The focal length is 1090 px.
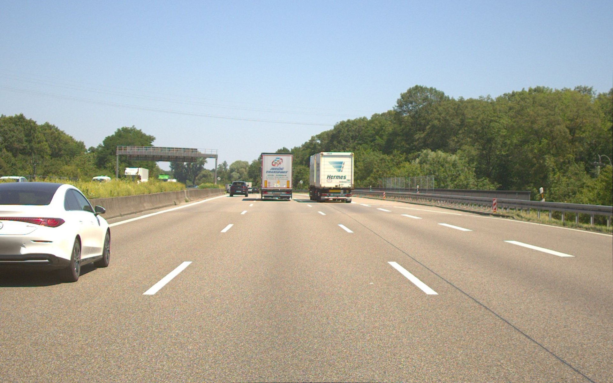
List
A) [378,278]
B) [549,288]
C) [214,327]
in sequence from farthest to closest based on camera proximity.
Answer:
[378,278], [549,288], [214,327]

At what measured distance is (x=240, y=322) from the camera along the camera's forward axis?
1176 centimetres

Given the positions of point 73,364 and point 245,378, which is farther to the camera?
point 73,364

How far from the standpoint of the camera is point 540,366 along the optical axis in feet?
29.9

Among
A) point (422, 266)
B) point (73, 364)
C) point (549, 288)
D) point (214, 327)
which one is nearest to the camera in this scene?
point (73, 364)

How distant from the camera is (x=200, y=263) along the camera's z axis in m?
20.1

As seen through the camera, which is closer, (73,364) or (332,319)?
(73,364)

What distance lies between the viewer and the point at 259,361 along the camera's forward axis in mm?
9276

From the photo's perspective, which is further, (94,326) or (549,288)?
(549,288)

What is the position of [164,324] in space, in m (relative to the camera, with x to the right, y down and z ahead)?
(-1.48, 1.44, 11.57)

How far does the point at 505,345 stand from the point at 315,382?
2683 mm

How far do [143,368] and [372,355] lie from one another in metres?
2.08

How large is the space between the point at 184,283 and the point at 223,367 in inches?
290

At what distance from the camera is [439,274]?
1811cm

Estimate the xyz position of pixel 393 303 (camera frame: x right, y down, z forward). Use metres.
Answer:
(1.12, 1.45, 13.72)

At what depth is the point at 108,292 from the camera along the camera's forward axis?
1483 cm

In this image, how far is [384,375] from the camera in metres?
8.66

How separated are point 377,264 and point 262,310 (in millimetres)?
7268

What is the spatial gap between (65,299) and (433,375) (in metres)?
6.69

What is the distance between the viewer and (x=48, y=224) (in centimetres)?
1395

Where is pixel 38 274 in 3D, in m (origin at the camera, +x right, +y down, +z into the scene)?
(-3.23, 1.05, 13.26)

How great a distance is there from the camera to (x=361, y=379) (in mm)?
8387

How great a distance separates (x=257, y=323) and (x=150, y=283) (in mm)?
4619
